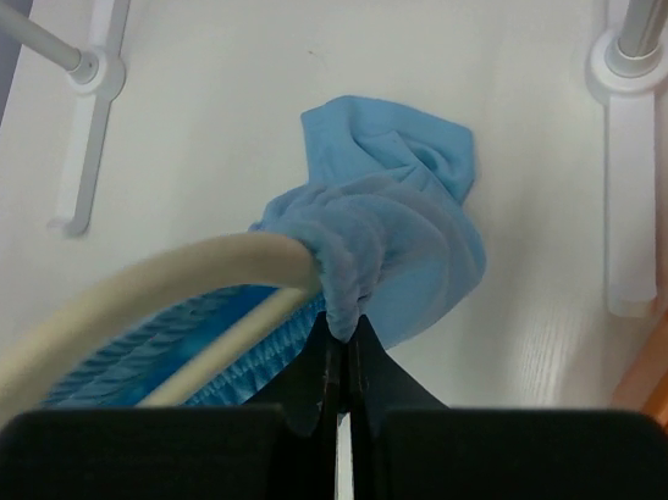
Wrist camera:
(1) Is distance camera to the spot at [474, 171] smaller than 100 cm?
A: No B: Yes
Solution: B
(2) Is distance camera to the spot at [482, 211] smaller than 30 cm?
A: No B: Yes
Solution: A
(3) Is distance camera to the spot at [548, 201] smaller than 16 cm?
A: No B: Yes
Solution: A
